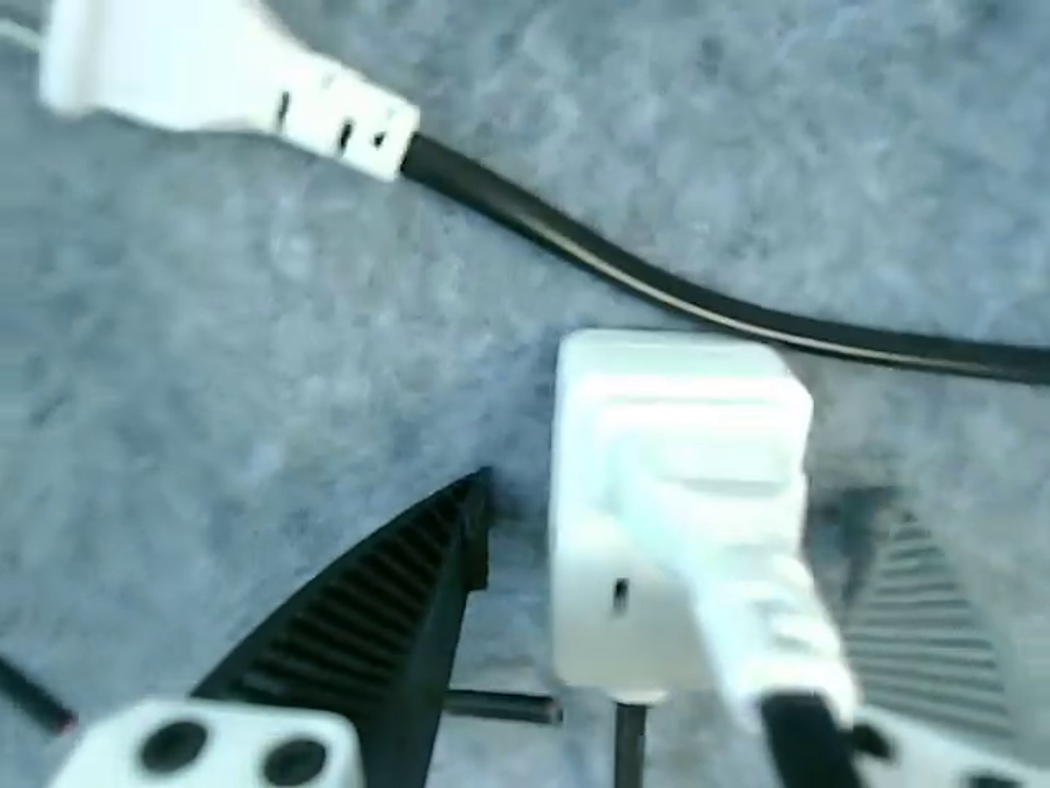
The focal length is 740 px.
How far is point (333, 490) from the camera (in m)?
0.145
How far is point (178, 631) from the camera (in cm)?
16.1
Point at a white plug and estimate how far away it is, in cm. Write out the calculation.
Pixel: (169, 64)
Edge pixels: (44, 33), (417, 109)
Apparent size = √((417 − 44)² + (109 − 33)²) = 381 px
True size ≈ 5.8 cm
Distance from the camera = focal length × true size ÷ apparent size = 740 × 5.8 ÷ 381 = 11.3 cm
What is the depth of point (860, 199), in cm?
11.9
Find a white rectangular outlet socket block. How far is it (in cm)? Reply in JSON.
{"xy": [701, 409], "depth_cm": 11.2}
